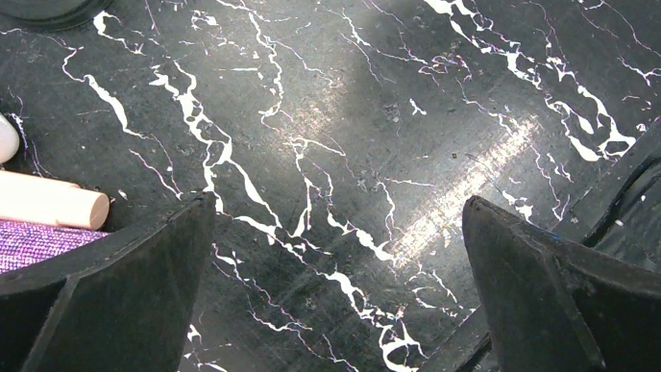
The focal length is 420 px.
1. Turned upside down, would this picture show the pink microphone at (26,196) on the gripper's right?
yes
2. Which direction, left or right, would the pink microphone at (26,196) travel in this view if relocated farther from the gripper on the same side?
left
